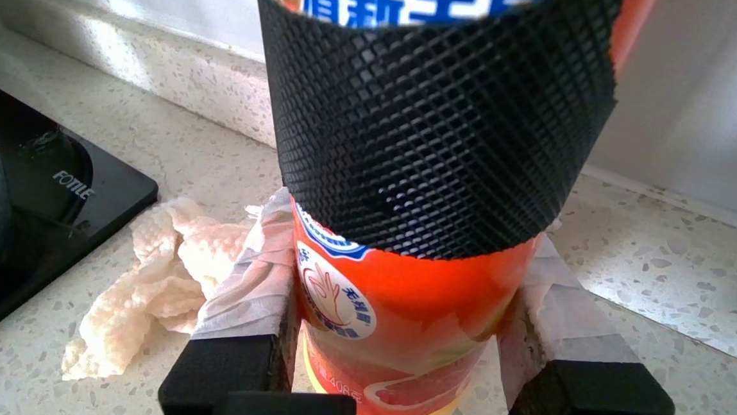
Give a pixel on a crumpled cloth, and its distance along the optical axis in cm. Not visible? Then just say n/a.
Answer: 154,284, 12.6 cm
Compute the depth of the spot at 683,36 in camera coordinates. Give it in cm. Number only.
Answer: 11.7
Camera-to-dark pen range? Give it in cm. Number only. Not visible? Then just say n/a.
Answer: n/a
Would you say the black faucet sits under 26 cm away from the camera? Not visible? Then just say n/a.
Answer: n/a
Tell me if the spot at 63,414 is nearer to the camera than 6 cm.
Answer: No.
